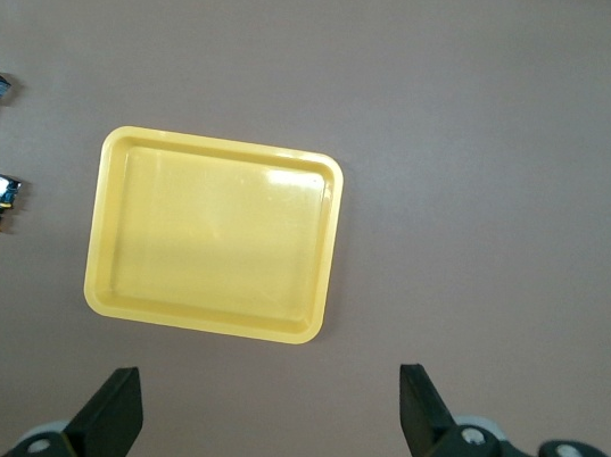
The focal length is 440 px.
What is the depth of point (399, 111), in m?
0.621
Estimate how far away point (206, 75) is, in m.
0.622
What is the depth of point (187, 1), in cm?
61.9
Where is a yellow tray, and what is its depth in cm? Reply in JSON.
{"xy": [212, 239], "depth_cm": 62.8}
